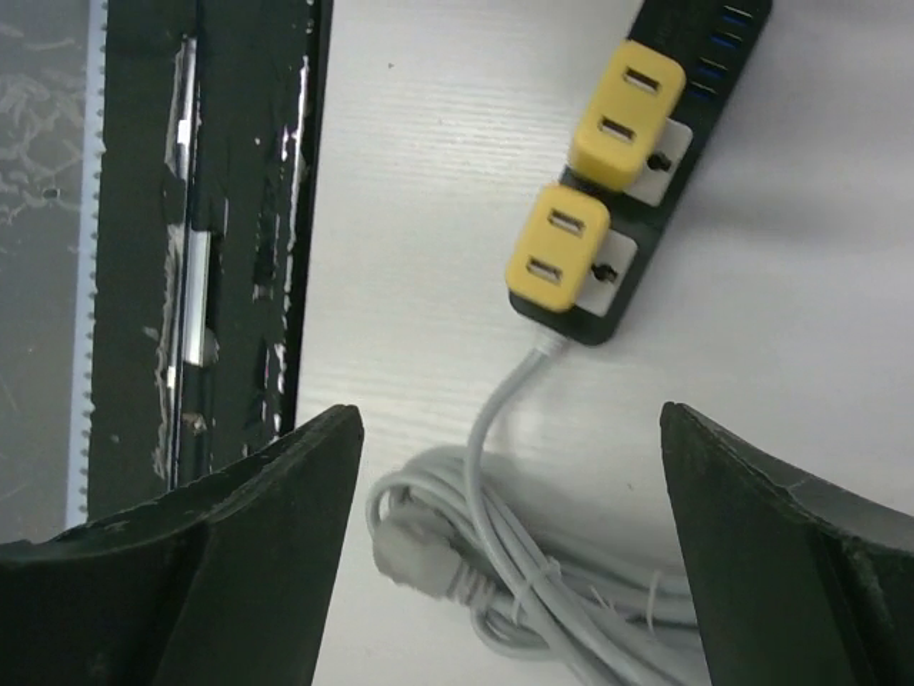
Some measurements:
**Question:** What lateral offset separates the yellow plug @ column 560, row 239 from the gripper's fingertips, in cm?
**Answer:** Just about 2 centimetres to the right.

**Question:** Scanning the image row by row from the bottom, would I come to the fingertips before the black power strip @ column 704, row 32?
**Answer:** Yes.

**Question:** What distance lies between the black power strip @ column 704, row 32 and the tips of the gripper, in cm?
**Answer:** Estimated at 18 centimetres.

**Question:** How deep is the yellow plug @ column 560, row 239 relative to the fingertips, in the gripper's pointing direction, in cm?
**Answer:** 8 centimetres more.

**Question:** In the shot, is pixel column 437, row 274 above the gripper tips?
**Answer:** Yes.

